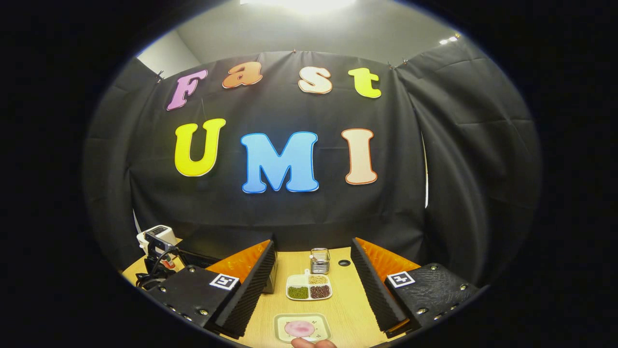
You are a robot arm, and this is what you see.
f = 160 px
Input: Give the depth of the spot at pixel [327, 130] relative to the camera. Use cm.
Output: 64.8 centimetres
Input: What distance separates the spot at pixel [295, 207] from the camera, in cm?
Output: 64.7 centimetres
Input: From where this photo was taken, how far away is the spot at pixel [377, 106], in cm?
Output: 67.1 centimetres
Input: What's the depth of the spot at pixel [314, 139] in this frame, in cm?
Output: 64.3 centimetres
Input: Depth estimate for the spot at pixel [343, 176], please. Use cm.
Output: 66.4 centimetres
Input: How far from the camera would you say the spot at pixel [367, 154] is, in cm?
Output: 67.1 centimetres
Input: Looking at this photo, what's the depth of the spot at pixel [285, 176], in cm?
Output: 63.8 centimetres
